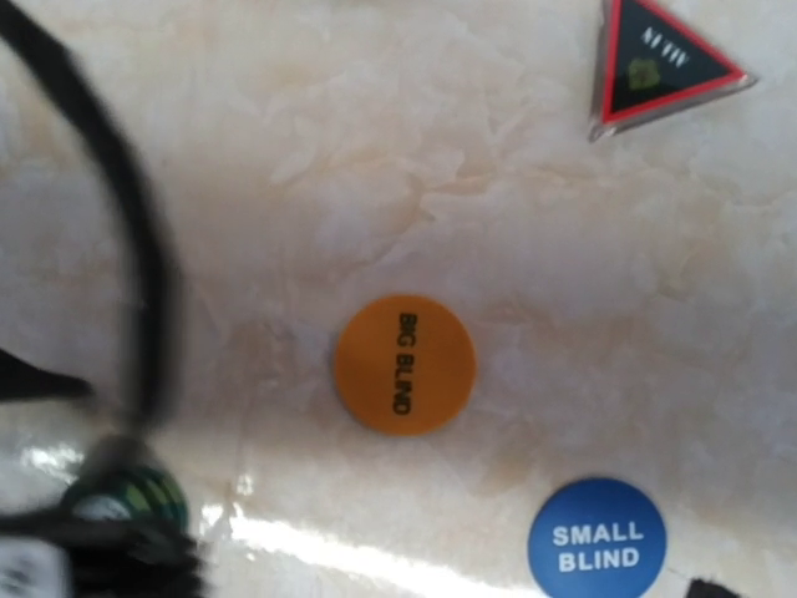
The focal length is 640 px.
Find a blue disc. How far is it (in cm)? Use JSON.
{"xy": [599, 535], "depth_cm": 20.4}
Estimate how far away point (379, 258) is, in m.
0.223
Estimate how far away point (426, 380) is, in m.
0.214
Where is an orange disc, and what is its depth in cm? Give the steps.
Location: (405, 355)
Endpoints: (335, 365), (476, 365)
Size in the image = 476 - 335 = 141 px
True size ≈ 4.8 cm
Distance = focal length × true size / size in the image = 640 × 4.8 / 141 = 21.8 cm
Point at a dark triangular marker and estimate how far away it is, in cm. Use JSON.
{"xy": [660, 69], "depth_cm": 20.9}
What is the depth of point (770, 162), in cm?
21.2
